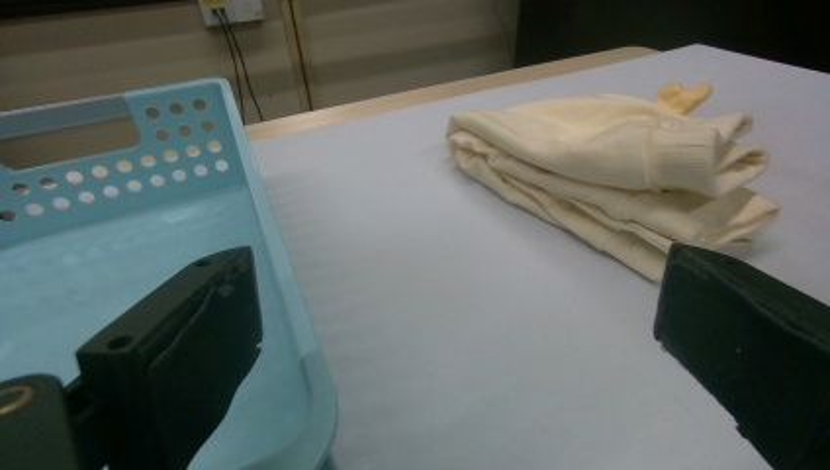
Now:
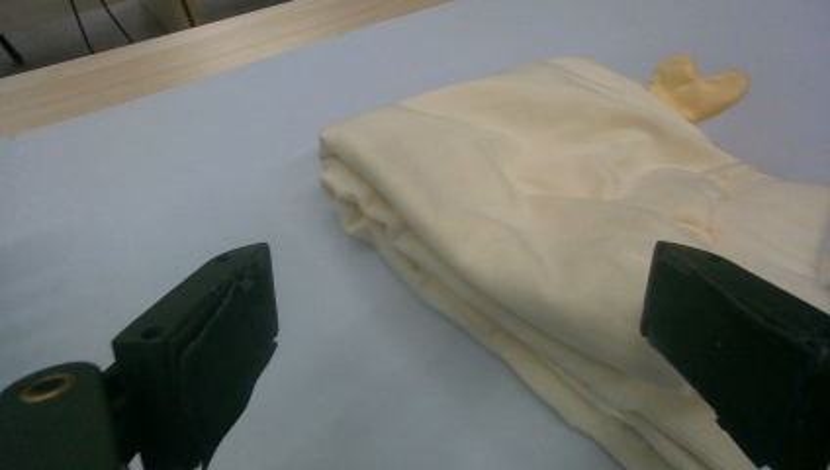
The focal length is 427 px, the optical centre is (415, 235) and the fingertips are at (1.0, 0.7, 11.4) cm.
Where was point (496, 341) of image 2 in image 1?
[552, 210]
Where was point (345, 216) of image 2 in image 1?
[462, 160]
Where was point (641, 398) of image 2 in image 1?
[632, 206]
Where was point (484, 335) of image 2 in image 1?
[545, 210]
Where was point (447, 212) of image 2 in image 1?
[523, 136]
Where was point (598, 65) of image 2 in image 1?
[619, 93]
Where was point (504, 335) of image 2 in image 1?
[556, 203]
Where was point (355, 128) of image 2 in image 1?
[472, 111]
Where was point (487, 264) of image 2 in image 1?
[543, 149]
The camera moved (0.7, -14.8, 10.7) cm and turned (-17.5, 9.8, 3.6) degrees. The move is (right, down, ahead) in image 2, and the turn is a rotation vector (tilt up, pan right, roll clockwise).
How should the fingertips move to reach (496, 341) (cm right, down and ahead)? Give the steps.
Same point in image 1: (552, 210)
Lens distortion: small
With the camera's turn undone = (552, 210) rotated by (17.5, -9.8, -3.6) degrees = (475, 69)
Shift in y = 69 - 341 = -272 px
Pixels from centre = 69 - 235 = -166 px
Depth = (focal length * move down - pixels from centre * move ahead) / shift = (427 * (-14.8) - (-166) * 10.7) / (-272) = (-6319.6 - (-1776.2)) / (-272) = -4543.4 / (-272) = 16.7 cm
Right of the camera = (x - centre x) * depth / focal length = (496 - 415) * 16.7 / 427 = 3.2 cm
Down from the camera = (y - centre y) * depth / focal length = (341 - 235) * 16.7 / 427 = 4.1 cm
From the fingertips = (right, down, depth) - fingertips = (3.2, 4.1, 16.7) - (1.0, 0.7, 11.4) = (2.2, 3.4, 5.3) cm
Would the fingertips close on that exact spot? no
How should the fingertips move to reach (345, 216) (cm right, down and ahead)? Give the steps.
Same point in image 1: (462, 160)
Lens distortion: small
With the camera's turn undone = (462, 160) rotated by (17.5, -9.8, -3.6) degrees = (380, 13)
Shift in y = 13 - 216 = -203 px
Pixels from centre = 13 - 235 = -222 px
Depth = (focal length * move down - pixels from centre * move ahead) / shift = (427 * (-14.8) - (-222) * 10.7) / (-203) = (-6319.6 - (-2375.4)) / (-203) = -3944.2 / (-203) = 19.4 cm
Right of the camera = (x - centre x) * depth / focal length = (345 - 415) * 19.4 / 427 = -3.2 cm
Down from the camera = (y - centre y) * depth / focal length = (216 - 235) * 19.4 / 427 = -0.9 cm
From the fingertips = (right, down, depth) - fingertips = (-3.2, -0.9, 19.4) - (1.0, 0.7, 11.4) = (-4.2, -1.6, 8.0) cm
Would the fingertips close on that exact spot? no
